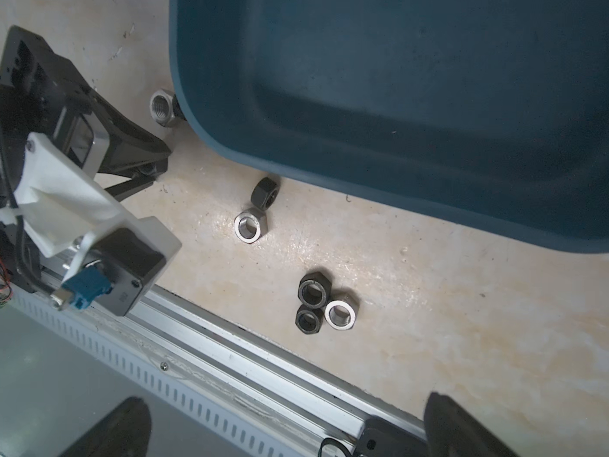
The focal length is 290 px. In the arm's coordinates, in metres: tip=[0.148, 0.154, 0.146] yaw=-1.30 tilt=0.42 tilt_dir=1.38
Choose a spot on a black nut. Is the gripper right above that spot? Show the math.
Black nut: at (315, 286)
Where the gripper would land: (359, 256)
Error right in the image ≈ -0.032 m
Error up in the image ≈ -0.027 m
Image right, in the arm's axes = (cos(yaw), sin(yaw)) = (cos(-1.30), sin(-1.30)) = (0.267, -0.964)
Image up, in the arm's axes = (-sin(yaw), cos(yaw)) = (0.964, 0.267)
Move = error right × image right + error up × image up = -0.032 × (0.267, -0.964) + (-0.027) × (0.964, 0.267) = (-0.035, 0.024) m
New position = tip + move = (0.148, 0.154) + (-0.035, 0.024) = (0.113, 0.178) m
Distance to move = √((-0.035)² + 0.024²) = 0.042 m
Lined up (within 0.02 m)? 0.042 ≥ 0.02, so no
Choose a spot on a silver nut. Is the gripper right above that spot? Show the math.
Silver nut: at (249, 222)
Where the gripper would land: (359, 256)
Error right in the image ≈ -0.092 m
Error up in the image ≈ 0.016 m
Image right, in the arm's axes = (cos(yaw), sin(yaw)) = (cos(-1.30), sin(-1.30)) = (0.267, -0.964)
Image up, in the arm's axes = (-sin(yaw), cos(yaw)) = (0.964, 0.267)
Move = error right × image right + error up × image up = -0.092 × (0.267, -0.964) + 0.016 × (0.964, 0.267) = (-0.009, 0.093) m
New position = tip + move = (0.148, 0.154) + (-0.009, 0.093) = (0.139, 0.247) m
Distance to move = √((-0.009)² + 0.093²) = 0.093 m
Lined up (within 0.02 m)? 0.093 ≥ 0.02, so no
